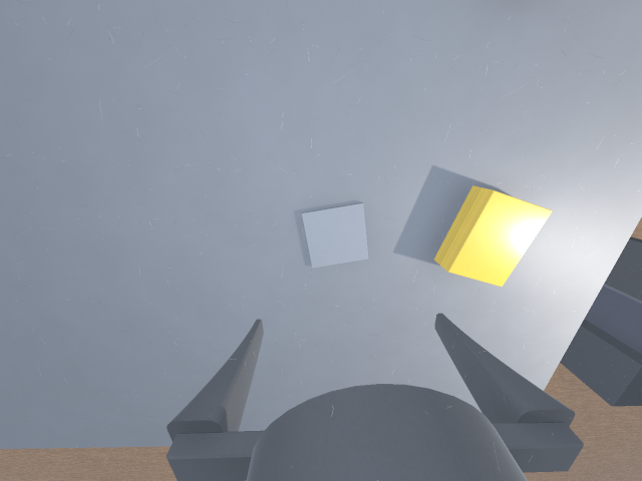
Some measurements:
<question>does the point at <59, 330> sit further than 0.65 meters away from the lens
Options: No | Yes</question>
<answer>No</answer>
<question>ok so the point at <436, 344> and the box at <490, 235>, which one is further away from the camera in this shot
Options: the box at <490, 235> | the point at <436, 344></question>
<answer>the point at <436, 344></answer>
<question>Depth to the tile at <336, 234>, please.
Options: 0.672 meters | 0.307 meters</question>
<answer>0.307 meters</answer>
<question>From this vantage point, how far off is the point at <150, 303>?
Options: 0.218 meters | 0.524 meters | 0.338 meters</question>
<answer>0.338 meters</answer>
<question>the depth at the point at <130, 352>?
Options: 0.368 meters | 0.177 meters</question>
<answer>0.368 meters</answer>
